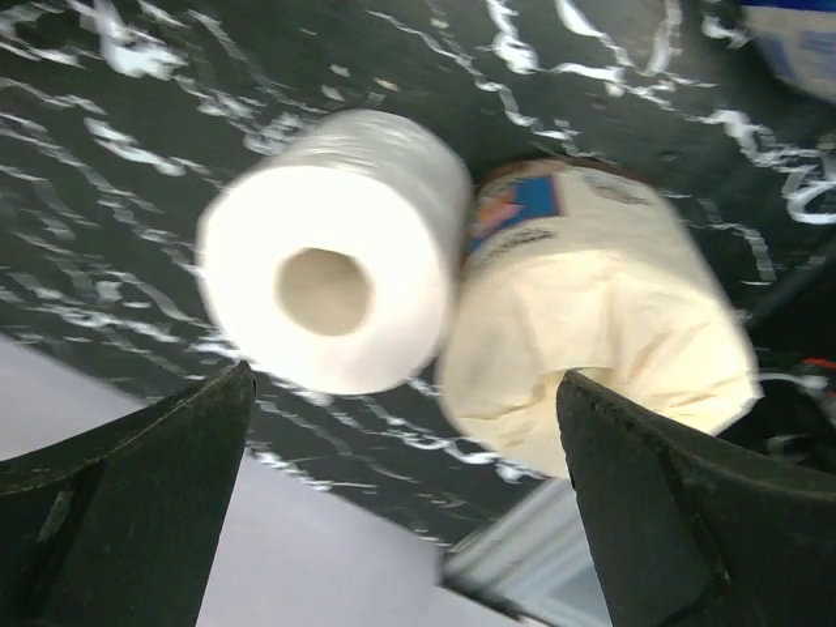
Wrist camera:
Question: Suppose the picture is mirrored top-to-bottom. Is the white paper towel roll at pixel x=327, y=247 then to the right or left of the labelled roll at pixel x=588, y=280?
Answer: left

Question: Which way should I push the labelled roll at pixel x=588, y=280 to get it closer to the white paper towel roll at pixel x=327, y=247: right or left, from the camera's view?
Answer: left

